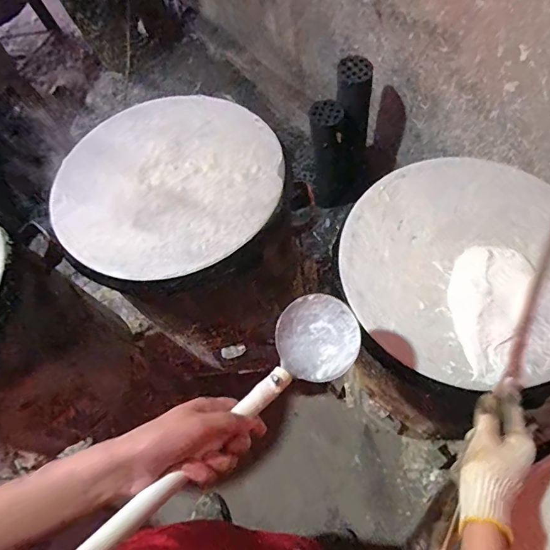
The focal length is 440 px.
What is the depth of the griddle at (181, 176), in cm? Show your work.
Edges: (50, 188), (282, 188)
True span ≈ 37.7 cm
Span in pixels = 282 - 50 = 232 px
Distance = focal length · true span / span in pixels = 440 · 37.7 / 232 = 71.5 cm
